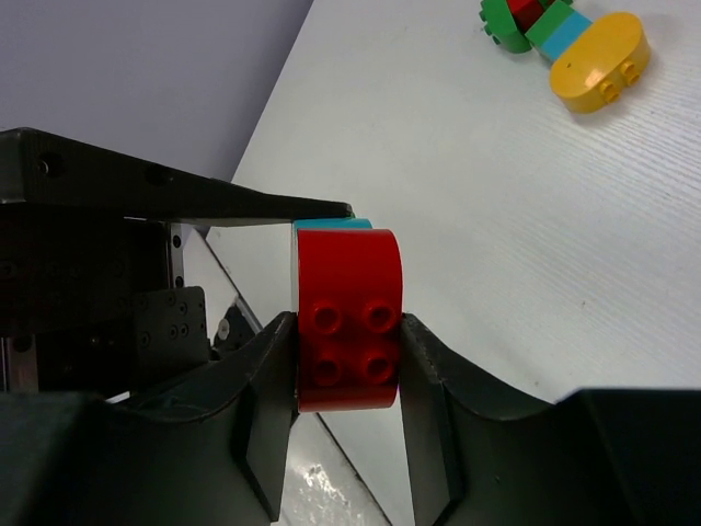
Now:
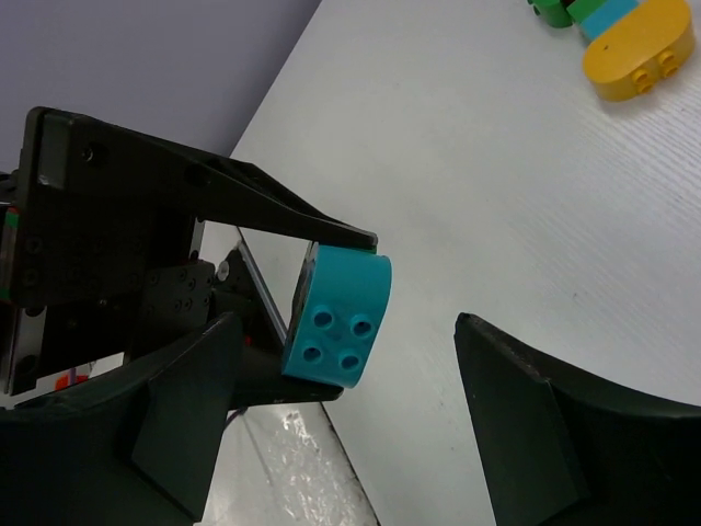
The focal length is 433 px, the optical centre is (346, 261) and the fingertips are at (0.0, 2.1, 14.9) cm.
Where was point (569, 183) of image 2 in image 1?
[557, 195]
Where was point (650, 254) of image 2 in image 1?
[649, 253]
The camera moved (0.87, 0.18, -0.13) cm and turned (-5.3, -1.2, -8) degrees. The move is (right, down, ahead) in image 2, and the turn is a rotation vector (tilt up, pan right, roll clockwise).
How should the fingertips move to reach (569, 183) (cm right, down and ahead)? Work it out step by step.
Match in image 1: (557, 195)
Lens distortion: small
Corrected for the turn = (557, 195) rotated by (5.3, 1.2, 8) degrees = (582, 184)
Shift in x = 582 - 569 = 13 px
Pixels from centre = 582 - 346 = 236 px
Depth = (focal length * move right - pixels from centre * move ahead) / shift = (433 * 0.87 - 236 * (-0.13)) / 13 = (376.71 - (-30.68)) / 13 = 407.39 / 13 = 31.3 cm
Right of the camera = (x - centre x) * depth / focal length = (569 - 346) * 31.3 / 433 = 16.1 cm
Down from the camera = (y - centre y) * depth / focal length = (183 - 261) * 31.3 / 433 = -5.6 cm
From the fingertips = (right, down, depth) - fingertips = (16.1, -5.6, 31.3) - (0.0, 2.1, 14.9) = (16.1, -7.7, 16.4) cm
Between the fingers? no
